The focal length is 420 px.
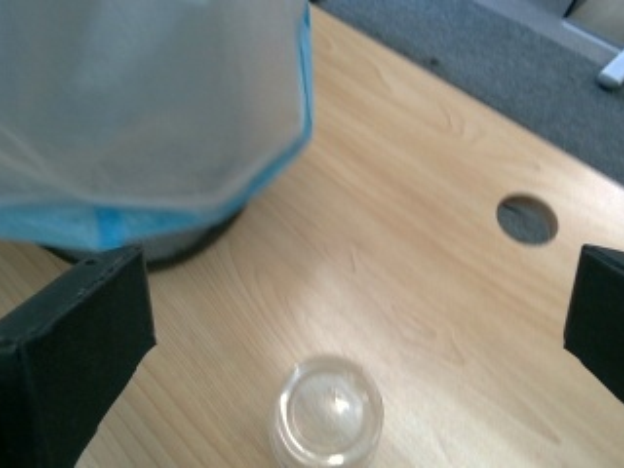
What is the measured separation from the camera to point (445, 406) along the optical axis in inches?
10.74

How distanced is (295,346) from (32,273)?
20.9 cm

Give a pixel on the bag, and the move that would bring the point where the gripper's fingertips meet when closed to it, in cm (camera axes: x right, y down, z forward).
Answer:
(100, 108), offset (-8.1, -5.0, 2.9)

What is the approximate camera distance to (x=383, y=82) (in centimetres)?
41.9

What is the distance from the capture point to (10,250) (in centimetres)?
33.3

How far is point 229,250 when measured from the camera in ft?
1.081

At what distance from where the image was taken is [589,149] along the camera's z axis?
44.98 inches

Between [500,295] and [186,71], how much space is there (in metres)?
0.266

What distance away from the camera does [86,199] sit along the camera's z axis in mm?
195

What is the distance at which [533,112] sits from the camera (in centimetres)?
121.0

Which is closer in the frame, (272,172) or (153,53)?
(153,53)

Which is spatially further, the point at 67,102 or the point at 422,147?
the point at 422,147

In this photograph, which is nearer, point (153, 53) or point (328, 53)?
point (153, 53)

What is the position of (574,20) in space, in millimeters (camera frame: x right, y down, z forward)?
(887, -722, 1407)

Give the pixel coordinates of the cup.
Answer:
(326, 410)

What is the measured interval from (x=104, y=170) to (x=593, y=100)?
1447 mm

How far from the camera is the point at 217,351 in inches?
11.49

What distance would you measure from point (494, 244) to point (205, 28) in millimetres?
274

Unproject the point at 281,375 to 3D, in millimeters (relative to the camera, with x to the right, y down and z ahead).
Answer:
(-20, 95, 284)
